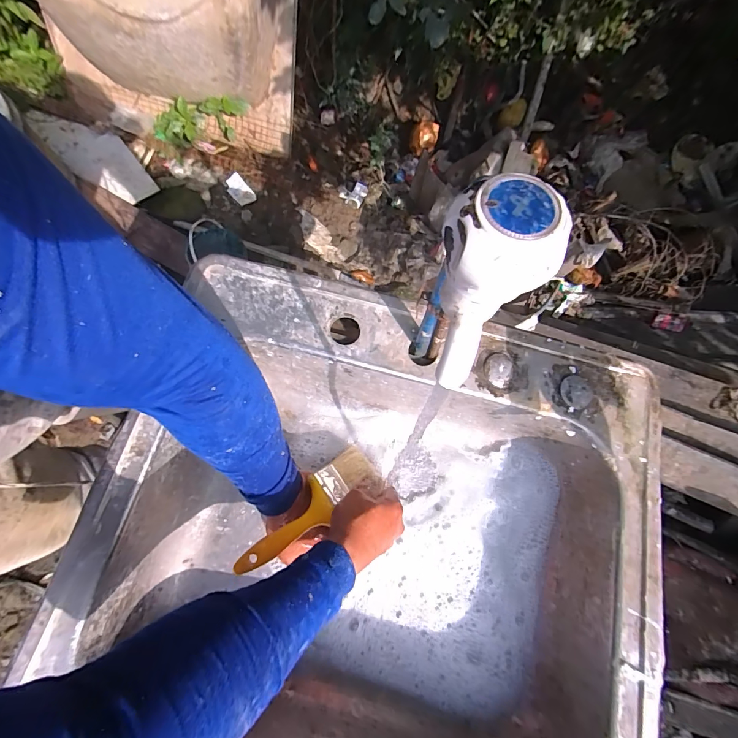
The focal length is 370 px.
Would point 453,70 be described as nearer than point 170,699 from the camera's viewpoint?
No

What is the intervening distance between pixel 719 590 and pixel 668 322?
1035 millimetres

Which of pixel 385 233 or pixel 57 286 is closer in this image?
pixel 57 286

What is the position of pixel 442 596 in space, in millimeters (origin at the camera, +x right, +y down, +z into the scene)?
(100, 309, 501)

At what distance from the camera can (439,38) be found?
1.19 metres

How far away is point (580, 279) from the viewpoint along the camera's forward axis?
1.82 meters

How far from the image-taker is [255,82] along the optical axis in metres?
1.22

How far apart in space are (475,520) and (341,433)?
23.1cm

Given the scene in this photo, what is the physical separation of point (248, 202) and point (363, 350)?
1209 millimetres

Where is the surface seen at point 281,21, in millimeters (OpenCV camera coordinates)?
(-280, -1106, 1176)

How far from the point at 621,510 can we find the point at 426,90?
7.285 ft

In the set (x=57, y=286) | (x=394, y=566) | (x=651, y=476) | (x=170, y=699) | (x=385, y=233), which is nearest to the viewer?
(x=57, y=286)

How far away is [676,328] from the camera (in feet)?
5.28

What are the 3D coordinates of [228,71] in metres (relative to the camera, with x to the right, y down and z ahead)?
(-0.422, -0.893, 1.108)

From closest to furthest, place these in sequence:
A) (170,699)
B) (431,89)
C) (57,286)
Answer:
(57,286) < (170,699) < (431,89)

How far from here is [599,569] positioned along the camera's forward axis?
17.04 inches

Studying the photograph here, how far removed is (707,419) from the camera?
48.57 inches

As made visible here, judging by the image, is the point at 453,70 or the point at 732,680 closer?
the point at 732,680

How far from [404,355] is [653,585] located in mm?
372

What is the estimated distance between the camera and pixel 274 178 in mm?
1452

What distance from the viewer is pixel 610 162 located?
2.03 metres

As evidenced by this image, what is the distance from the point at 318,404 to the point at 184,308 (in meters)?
0.30

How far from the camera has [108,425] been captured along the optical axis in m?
1.17
